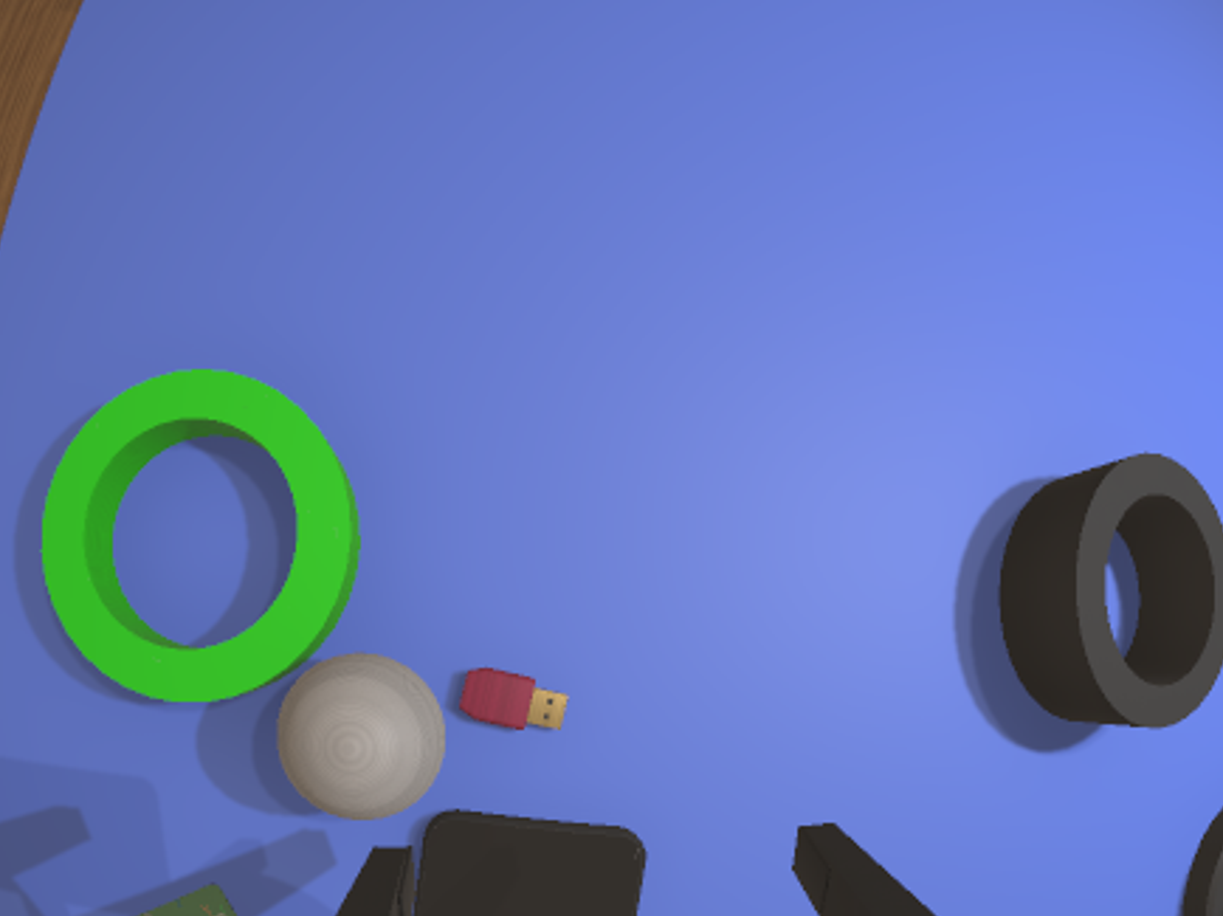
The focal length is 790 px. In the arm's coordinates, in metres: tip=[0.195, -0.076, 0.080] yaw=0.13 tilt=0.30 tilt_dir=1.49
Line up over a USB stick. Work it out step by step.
USB stick: at (511, 700)
Where the gripper would land: (543, 761)
Gap right in the image ~ -0.010 m
Gap up in the image ~ 0.023 m
Image right, in the arm's axes = (cos(yaw), sin(yaw)) = (cos(0.13), sin(0.13)) = (0.992, 0.130)
Image up, in the arm's axes = (-sin(yaw), cos(yaw)) = (-0.130, 0.992)
Move = gap right * image right + gap up * image up = -0.010 * (0.992, 0.130) + 0.023 * (-0.130, 0.992) = (-0.013, 0.022) m
New position = tip + move = (0.195, -0.076) + (-0.013, 0.022) = (0.182, -0.054) m
Distance to move = sqrt((-0.013)**2 + 0.022**2) = 0.026 m
Lined up before moving (within 0.02 m)? 0.026 >= 0.02, so no
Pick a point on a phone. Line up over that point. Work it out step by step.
Phone: at (514, 911)
Where the gripper would land: (543, 761)
Gap right in the image ~ -0.011 m
Gap up in the image ~ -0.051 m
Image right, in the arm's axes = (cos(yaw), sin(yaw)) = (cos(0.13), sin(0.13)) = (0.992, 0.130)
Image up, in the arm's axes = (-sin(yaw), cos(yaw)) = (-0.130, 0.992)
Move = gap right * image right + gap up * image up = -0.011 * (0.992, 0.130) + (-0.051) * (-0.130, 0.992) = (-0.004, -0.052) m
New position = tip + move = (0.195, -0.076) + (-0.004, -0.052) = (0.191, -0.128) m
Distance to move = sqrt((-0.004)**2 + (-0.052)**2) = 0.052 m
Lined up before moving (within 0.02 m)? 0.052 >= 0.02, so no
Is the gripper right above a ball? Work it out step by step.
Ball: at (362, 737)
Where the gripper would land: (543, 761)
Gap right in the image ~ -0.054 m
Gap up in the image ~ 0.016 m
Image right, in the arm's axes = (cos(yaw), sin(yaw)) = (cos(0.13), sin(0.13)) = (0.992, 0.130)
Image up, in the arm's axes = (-sin(yaw), cos(yaw)) = (-0.130, 0.992)
Move = gap right * image right + gap up * image up = -0.054 * (0.992, 0.130) + 0.016 * (-0.130, 0.992) = (-0.056, 0.009) m
New position = tip + move = (0.195, -0.076) + (-0.056, 0.009) = (0.139, -0.067) m
Distance to move = sqrt((-0.056)**2 + 0.009**2) = 0.057 m
Lined up (within 0.02 m)? 0.057 >= 0.02, so no
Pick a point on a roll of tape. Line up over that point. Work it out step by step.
Roll of tape: at (100, 500)
Where the gripper would land: (543, 761)
Gap right in the image ~ -0.152 m
Gap up in the image ~ 0.089 m
Image right, in the arm's axes = (cos(yaw), sin(yaw)) = (cos(0.13), sin(0.13)) = (0.992, 0.130)
Image up, in the arm's axes = (-sin(yaw), cos(yaw)) = (-0.130, 0.992)
Move = gap right * image right + gap up * image up = -0.152 * (0.992, 0.130) + 0.089 * (-0.130, 0.992) = (-0.162, 0.069) m
New position = tip + move = (0.195, -0.076) + (-0.162, 0.069) = (0.033, -0.007) m
Distance to move = sqrt((-0.162)**2 + 0.069**2) = 0.176 m
Lined up before moving (within 0.02 m)? 0.176 >= 0.02, so no
